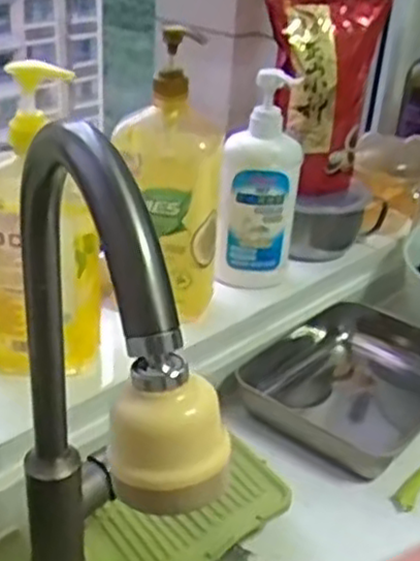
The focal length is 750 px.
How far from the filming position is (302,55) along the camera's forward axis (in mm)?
855

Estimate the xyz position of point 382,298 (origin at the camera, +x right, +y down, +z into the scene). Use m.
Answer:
(0.241, 0.025, 1.046)

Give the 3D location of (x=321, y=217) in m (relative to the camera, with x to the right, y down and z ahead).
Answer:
(0.138, -0.078, 0.933)

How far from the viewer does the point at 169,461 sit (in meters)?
0.29

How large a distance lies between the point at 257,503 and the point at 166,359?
379 mm

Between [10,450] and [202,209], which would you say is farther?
[202,209]

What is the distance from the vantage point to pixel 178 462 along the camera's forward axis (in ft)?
0.96

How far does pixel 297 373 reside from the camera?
0.93 metres

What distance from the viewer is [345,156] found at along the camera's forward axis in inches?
37.55

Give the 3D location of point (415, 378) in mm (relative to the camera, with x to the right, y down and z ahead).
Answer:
(253, 121, 913)

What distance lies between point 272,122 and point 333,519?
41.8 centimetres

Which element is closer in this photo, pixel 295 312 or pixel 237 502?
pixel 237 502

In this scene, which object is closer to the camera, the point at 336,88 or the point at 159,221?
the point at 159,221

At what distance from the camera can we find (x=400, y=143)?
40.03 inches

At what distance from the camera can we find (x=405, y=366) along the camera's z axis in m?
0.93

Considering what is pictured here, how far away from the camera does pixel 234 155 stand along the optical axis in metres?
0.82

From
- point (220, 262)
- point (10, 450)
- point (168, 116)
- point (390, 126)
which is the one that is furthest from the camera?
point (390, 126)

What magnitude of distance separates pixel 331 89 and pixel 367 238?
0.22m

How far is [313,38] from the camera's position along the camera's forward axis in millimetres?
847

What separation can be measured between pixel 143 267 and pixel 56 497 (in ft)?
1.05

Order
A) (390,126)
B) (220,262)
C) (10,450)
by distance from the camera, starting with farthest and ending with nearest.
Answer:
(390,126)
(220,262)
(10,450)

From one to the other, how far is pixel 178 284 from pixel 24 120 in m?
0.25

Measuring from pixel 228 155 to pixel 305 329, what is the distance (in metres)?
0.27
